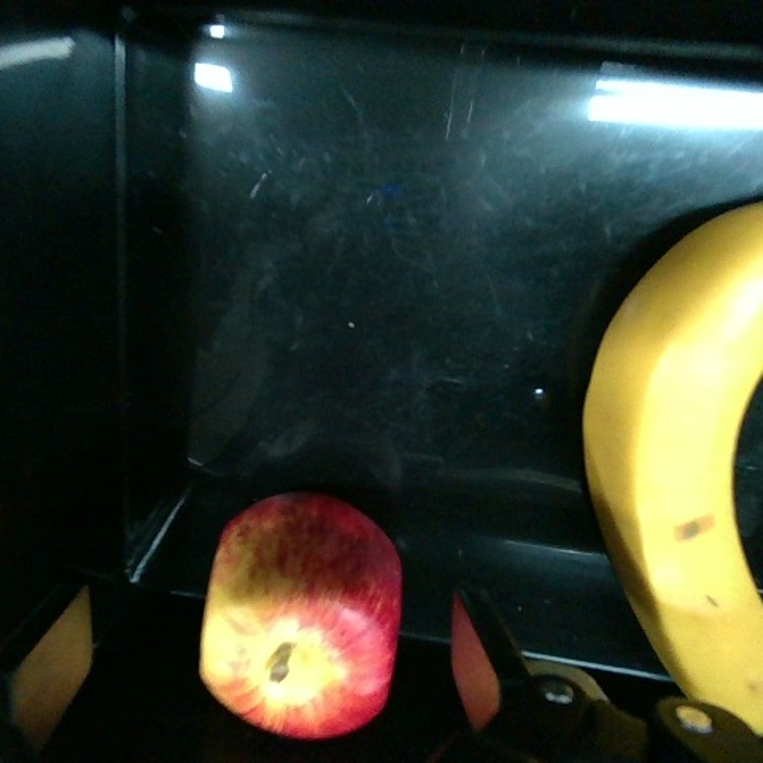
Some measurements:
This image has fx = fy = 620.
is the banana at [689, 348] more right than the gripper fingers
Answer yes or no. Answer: Yes.
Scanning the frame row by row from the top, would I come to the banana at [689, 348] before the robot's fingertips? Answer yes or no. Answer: Yes.
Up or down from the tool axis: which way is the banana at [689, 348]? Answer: up
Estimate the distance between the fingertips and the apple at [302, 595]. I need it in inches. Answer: 0.7
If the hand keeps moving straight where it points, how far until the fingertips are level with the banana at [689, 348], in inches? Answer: 0.3
